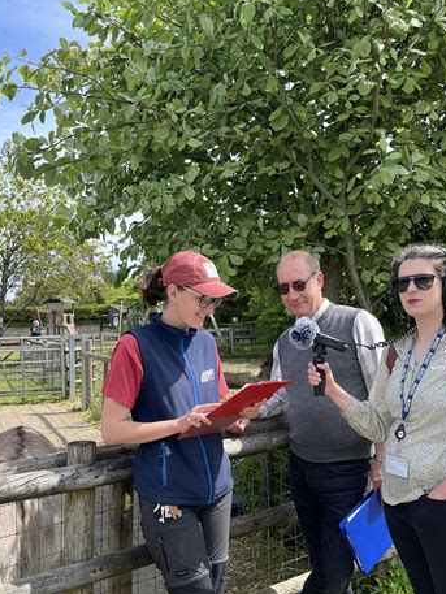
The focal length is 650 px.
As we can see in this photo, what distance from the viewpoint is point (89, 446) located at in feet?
9.27

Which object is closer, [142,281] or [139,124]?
[142,281]

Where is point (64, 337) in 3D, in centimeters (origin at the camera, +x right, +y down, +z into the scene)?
(-391, 100, 1607)

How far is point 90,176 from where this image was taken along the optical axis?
4155mm

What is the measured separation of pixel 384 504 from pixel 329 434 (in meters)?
0.45

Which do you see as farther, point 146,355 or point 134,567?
point 134,567

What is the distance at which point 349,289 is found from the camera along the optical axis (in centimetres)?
481

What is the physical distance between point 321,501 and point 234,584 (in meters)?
2.00

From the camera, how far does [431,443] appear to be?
7.86 ft

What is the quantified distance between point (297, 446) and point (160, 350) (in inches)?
40.0

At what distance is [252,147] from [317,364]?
5.56 feet

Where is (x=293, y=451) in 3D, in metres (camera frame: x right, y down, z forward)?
(0.35, 0.77, 3.21)

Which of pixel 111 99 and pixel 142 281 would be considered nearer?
pixel 142 281

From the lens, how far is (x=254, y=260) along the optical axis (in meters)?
4.16

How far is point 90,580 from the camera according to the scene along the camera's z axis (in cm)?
279

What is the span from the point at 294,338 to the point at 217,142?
1.64 metres

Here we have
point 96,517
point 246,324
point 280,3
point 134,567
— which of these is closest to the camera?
point 134,567

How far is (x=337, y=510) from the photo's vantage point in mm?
2986

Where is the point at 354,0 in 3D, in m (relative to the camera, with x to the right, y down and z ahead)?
(0.65, -1.47, 3.32)

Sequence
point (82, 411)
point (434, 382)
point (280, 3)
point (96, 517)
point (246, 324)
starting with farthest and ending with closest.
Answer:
1. point (246, 324)
2. point (82, 411)
3. point (96, 517)
4. point (280, 3)
5. point (434, 382)

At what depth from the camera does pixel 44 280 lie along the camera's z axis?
31524mm

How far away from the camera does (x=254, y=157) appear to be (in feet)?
13.3

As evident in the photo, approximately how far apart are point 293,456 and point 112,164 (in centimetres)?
204
